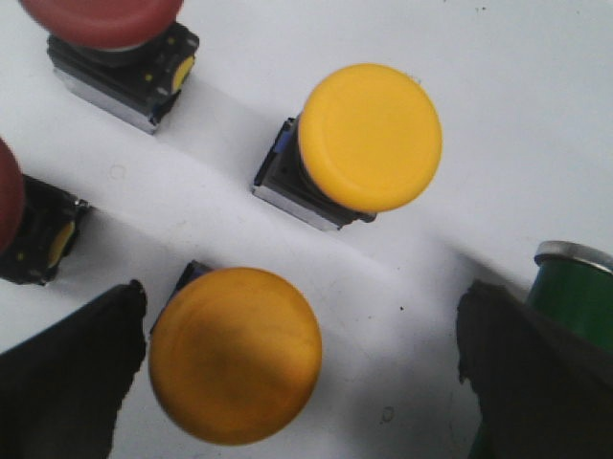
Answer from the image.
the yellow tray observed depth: No yellow tray in this image
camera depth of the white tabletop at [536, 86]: 8.9 inches
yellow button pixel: [235, 355]
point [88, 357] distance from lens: 3.2 inches
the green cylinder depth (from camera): 5.4 inches
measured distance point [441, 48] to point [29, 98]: 6.7 inches
